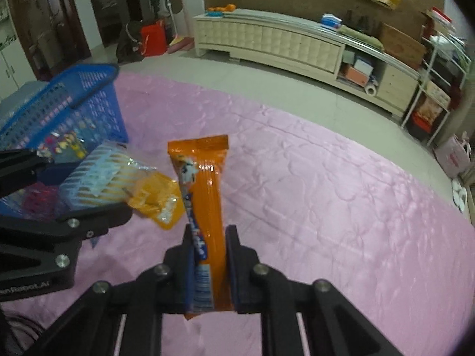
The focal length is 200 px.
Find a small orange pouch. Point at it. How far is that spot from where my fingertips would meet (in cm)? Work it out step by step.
Where the fingertips would meet: pixel (212, 235), depth ≈ 12.9 cm
Small orange pouch: pixel (159, 199), depth ≈ 22.1 cm
Ahead = object depth − fingertip depth = 22.1 − 12.9 = 9.2 cm
Right of the fingertips ≈ -5.7 cm
Down from the fingertips ≈ -1.4 cm
Distance = √(ahead² + right² + down²) = √(9.2² + (-5.7)² + (-1.4)²) = 10.9 cm
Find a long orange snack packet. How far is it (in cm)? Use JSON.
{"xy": [206, 192], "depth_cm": 9.5}
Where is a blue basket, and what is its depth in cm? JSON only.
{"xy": [76, 109], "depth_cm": 16.4}
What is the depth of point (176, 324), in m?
0.157
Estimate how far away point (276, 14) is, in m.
1.024
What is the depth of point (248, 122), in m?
0.306
